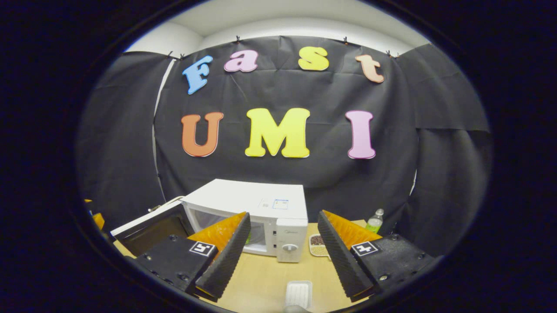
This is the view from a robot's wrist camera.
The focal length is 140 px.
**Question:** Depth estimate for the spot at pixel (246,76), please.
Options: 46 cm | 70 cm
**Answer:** 70 cm

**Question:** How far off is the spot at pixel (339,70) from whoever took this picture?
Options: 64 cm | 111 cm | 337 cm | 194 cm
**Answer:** 64 cm

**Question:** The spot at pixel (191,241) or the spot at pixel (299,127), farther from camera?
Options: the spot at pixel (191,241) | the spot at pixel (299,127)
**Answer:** the spot at pixel (299,127)

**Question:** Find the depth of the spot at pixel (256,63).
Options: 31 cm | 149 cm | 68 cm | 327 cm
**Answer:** 68 cm

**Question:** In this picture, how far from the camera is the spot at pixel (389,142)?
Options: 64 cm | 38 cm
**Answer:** 64 cm

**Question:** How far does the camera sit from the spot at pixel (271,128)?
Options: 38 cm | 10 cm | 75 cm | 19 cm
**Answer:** 75 cm

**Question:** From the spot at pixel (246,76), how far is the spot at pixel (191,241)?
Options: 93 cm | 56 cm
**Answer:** 93 cm

